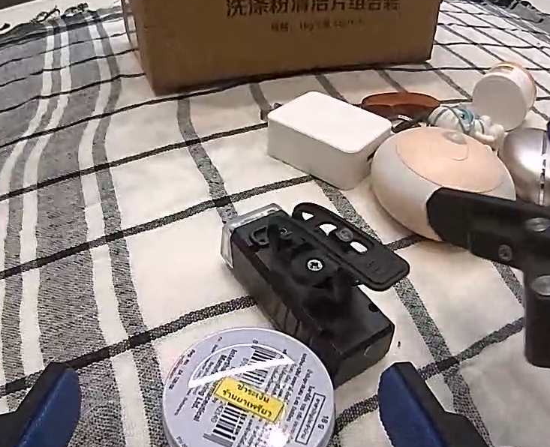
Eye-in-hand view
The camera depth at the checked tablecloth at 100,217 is 20.3 cm.
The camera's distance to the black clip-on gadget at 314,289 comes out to 14.3 cm.
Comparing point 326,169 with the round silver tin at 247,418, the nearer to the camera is the round silver tin at 247,418.
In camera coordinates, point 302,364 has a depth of 13.0 cm.
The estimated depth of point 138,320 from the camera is 16.0 cm.
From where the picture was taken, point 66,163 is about 23.7 cm away.
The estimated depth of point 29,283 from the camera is 17.1 cm.
